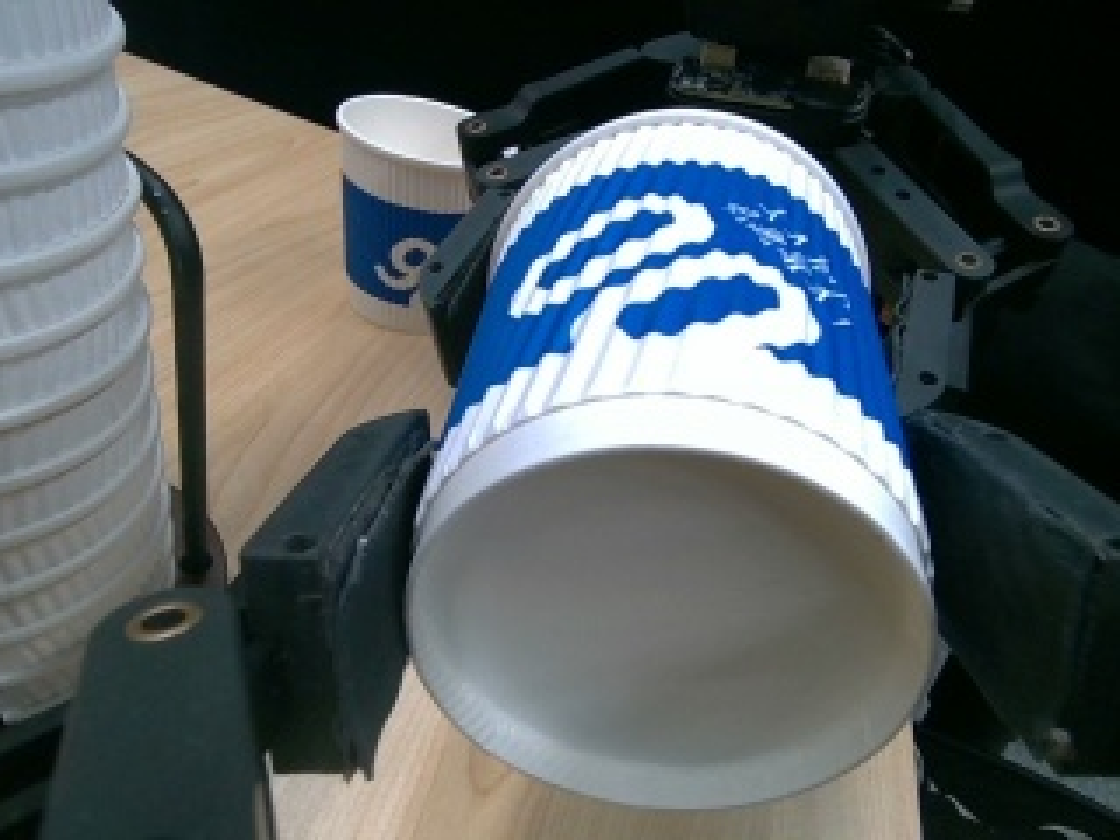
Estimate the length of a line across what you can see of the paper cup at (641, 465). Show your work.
Actual size ≈ 4.8 cm
Endpoints: (425, 496), (897, 429)
Size in pixels = √((897 - 425)² + (496 - 429)²) = 477 px
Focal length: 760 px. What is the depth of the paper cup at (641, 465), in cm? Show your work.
Distance = focal length · actual size / size in pixels = 760 · 4.8 / 477 = 7.6 cm
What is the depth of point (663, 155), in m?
0.102
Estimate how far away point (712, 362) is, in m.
0.072
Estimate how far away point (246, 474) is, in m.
0.275
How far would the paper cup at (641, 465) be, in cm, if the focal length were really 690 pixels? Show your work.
Distance = focal length · actual size / size in pixels = 690 · 4.8 / 477 = 6.9 cm
